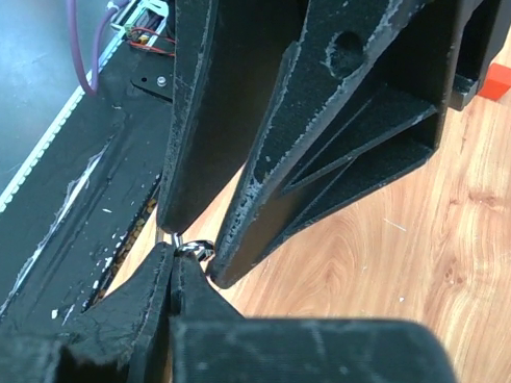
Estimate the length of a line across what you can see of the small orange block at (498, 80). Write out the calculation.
Actual size ≈ 3.4 cm
Edges: (490, 99), (504, 67)
Size in pixels = √((504 - 490)² + (99 - 67)²) = 35 px
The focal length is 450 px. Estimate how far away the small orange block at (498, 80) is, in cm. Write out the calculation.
Depth = focal length × actual size / size in pixels = 450 × 3.4 / 35 = 43.7 cm
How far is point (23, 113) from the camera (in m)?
0.47
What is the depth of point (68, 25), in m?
0.52
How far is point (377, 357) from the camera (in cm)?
3.3
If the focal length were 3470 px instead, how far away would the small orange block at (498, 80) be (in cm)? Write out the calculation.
Depth = focal length × actual size / size in pixels = 3470 × 3.4 / 35 = 337.1 cm
